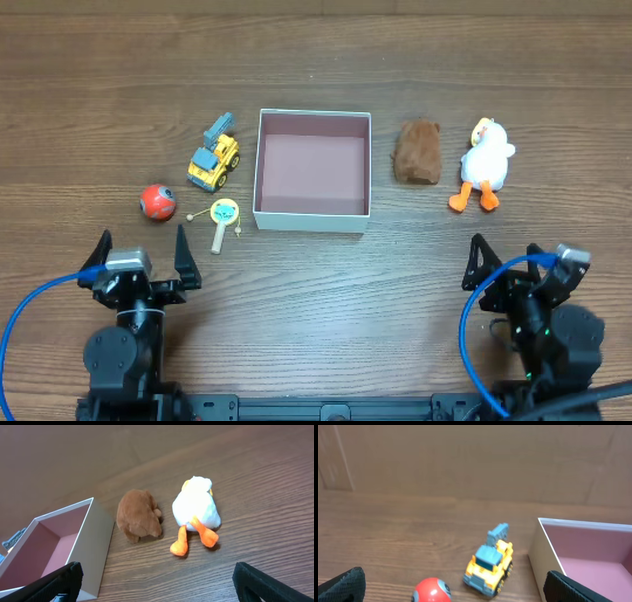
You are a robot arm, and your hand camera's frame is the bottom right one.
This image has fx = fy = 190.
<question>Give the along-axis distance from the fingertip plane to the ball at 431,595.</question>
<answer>Approx. 10.2 centimetres</answer>
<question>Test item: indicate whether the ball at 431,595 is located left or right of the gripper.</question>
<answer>Left</answer>
